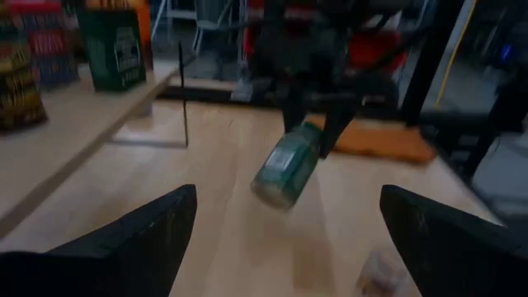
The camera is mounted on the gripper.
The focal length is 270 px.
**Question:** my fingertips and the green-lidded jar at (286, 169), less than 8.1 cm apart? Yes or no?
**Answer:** No

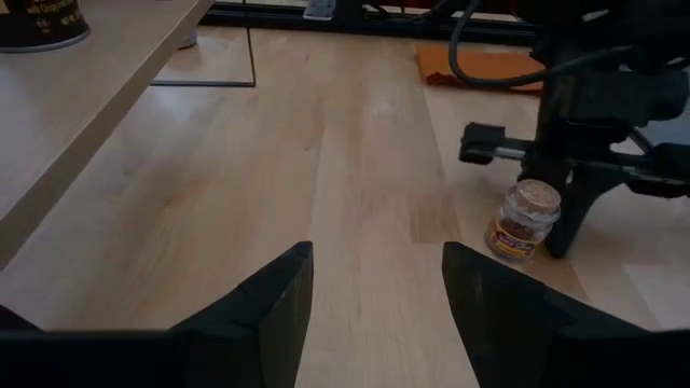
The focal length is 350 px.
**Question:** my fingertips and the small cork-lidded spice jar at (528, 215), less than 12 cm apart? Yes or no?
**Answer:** No

